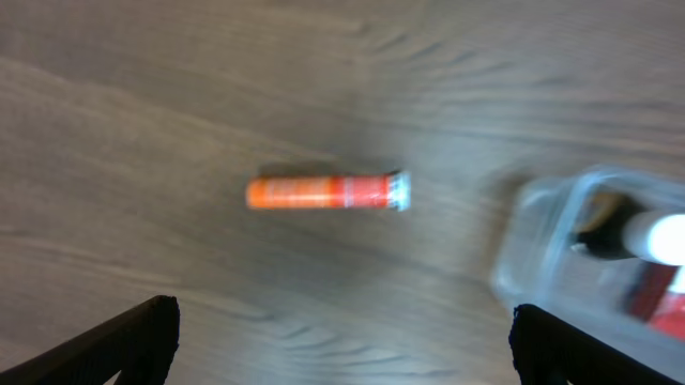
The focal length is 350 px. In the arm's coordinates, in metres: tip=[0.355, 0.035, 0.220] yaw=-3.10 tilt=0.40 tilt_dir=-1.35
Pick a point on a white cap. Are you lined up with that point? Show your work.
White cap: at (655, 229)
Spot straight below the gripper: (362, 215)
Error right in the picture ≈ 0.169 m
Error up in the picture ≈ 0.010 m (measured parallel to the ground, though from here the point appears below the landing spot)
Picture right, in the arm's axes = (cos(yaw), sin(yaw)) = (cos(-3.10), sin(-3.10)) = (-0.999, -0.042)
Picture up, in the arm's axes = (-sin(yaw), cos(yaw)) = (0.042, -0.999)
Move = error right × picture right + error up × picture up = 0.169 × (-0.999, -0.042) + 0.010 × (0.042, -0.999) = (-0.168, -0.017) m
New position = tip + move = (0.355, 0.035) + (-0.168, -0.017) = (0.187, 0.018) m
Length of the move = √((-0.168)² + (-0.017)²) = 0.169 m
Lined up (within 0.02 m)? 0.169 ≥ 0.02, so no
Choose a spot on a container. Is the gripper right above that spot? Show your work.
Container: at (548, 276)
Spot straight below the gripper: (362, 215)
Error right in the picture ≈ 0.169 m
Error up in the picture ≈ -0.052 m
Picture right, in the arm's axes = (cos(yaw), sin(yaw)) = (cos(-3.10), sin(-3.10)) = (-0.999, -0.042)
Picture up, in the arm's axes = (-sin(yaw), cos(yaw)) = (0.042, -0.999)
Move = error right × picture right + error up × picture up = 0.169 × (-0.999, -0.042) + (-0.052) × (0.042, -0.999) = (-0.171, 0.045) m
New position = tip + move = (0.355, 0.035) + (-0.171, 0.045) = (0.184, 0.080) m
Length of the move = √((-0.171)² + 0.045²) = 0.177 m
Lined up (within 0.02 m)? 0.177 ≥ 0.02, so no
